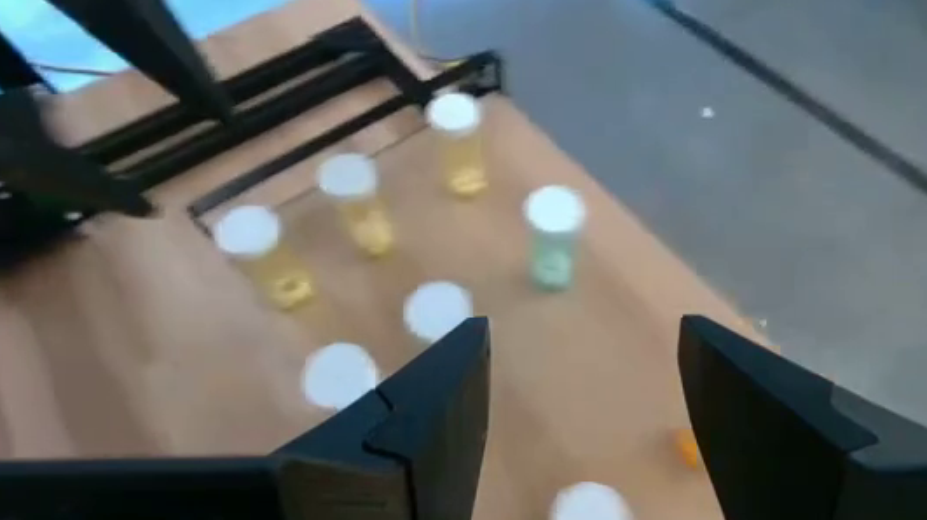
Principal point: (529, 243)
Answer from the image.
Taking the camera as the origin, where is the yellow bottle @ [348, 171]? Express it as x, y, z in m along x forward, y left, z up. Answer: 0.272, 0.093, 0.033
